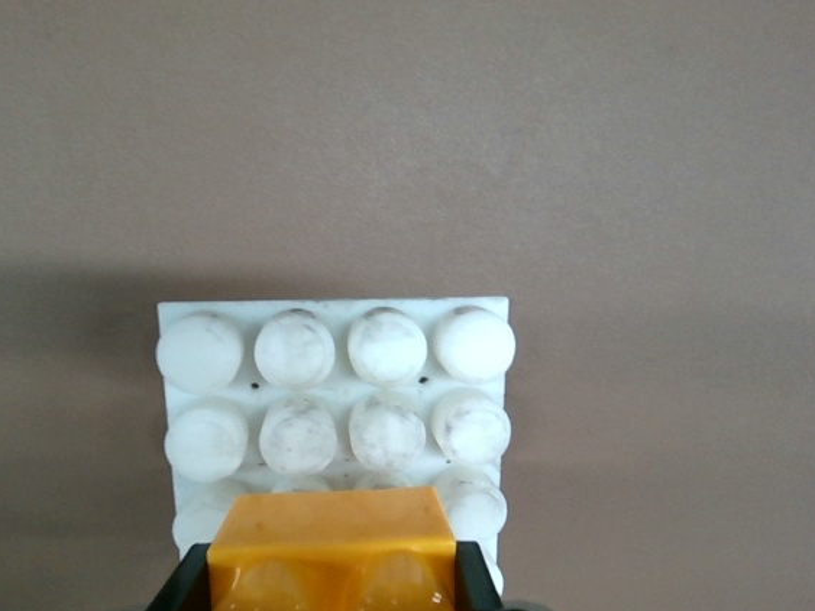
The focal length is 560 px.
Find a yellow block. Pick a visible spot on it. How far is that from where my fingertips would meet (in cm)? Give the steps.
Where the fingertips would meet: at (337, 565), depth ≈ 16.4 cm
Yellow block: at (317, 572), depth ≈ 13.7 cm
Ahead = object depth - fingertip depth = 13.7 - 16.4 = -2.7 cm
Right of the fingertips ≈ -0.3 cm
Down from the fingertips ≈ -0.9 cm
Distance = √(ahead² + right² + down²) = √((-2.7)² + (-0.3)² + (-0.9)²) = 2.9 cm
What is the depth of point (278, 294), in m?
0.207
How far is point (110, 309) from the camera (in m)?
0.201
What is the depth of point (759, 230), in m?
0.223
